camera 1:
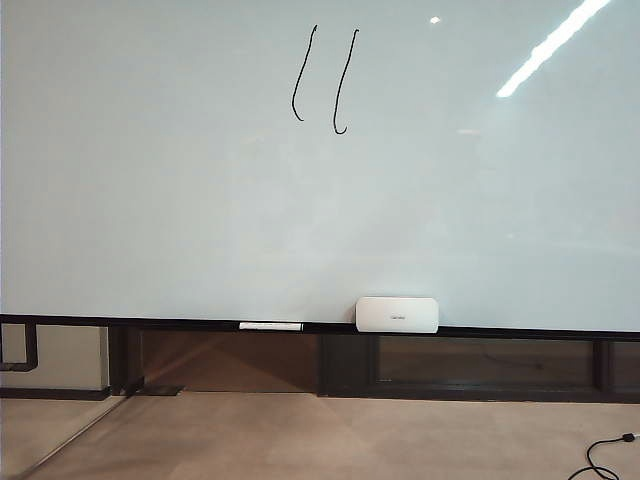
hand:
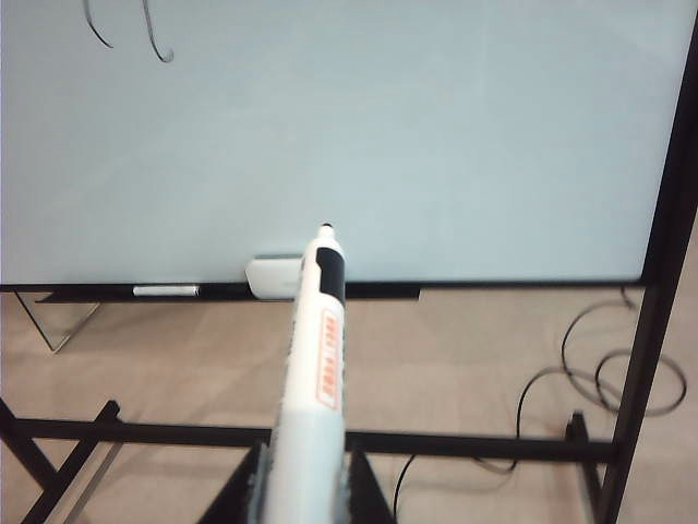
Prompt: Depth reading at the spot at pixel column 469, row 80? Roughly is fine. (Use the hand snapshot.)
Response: approximately 526 millimetres

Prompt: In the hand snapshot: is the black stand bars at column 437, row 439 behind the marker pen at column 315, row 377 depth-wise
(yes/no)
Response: yes

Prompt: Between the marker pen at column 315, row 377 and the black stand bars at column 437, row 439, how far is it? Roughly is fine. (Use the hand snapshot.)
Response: approximately 809 millimetres

